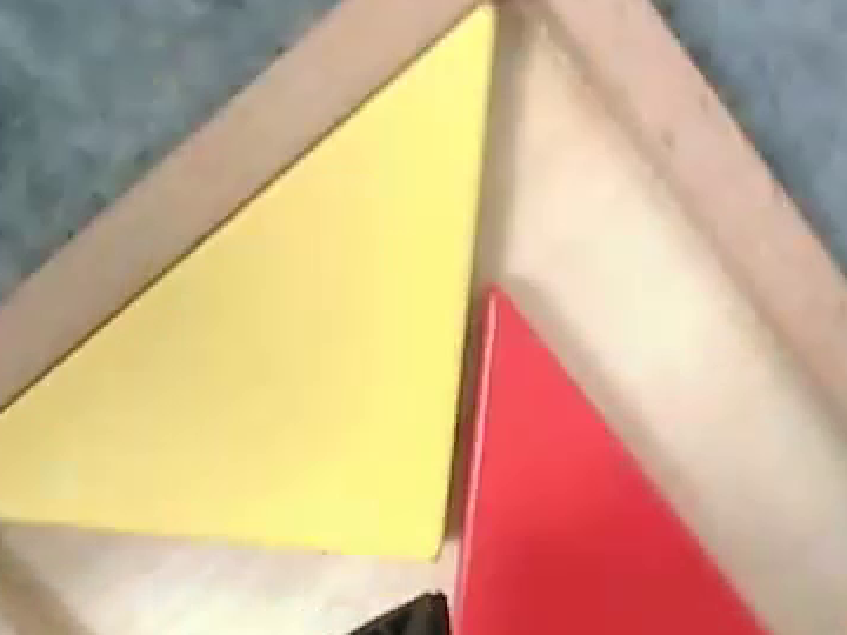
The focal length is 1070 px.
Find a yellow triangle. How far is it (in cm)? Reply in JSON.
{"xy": [257, 391], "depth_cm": 13.8}
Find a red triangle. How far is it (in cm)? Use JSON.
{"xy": [587, 629], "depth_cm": 15.3}
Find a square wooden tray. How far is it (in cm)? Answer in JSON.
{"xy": [728, 203], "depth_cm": 14.2}
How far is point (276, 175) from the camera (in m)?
0.13
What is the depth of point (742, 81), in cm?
14.1
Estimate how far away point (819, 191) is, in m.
0.14
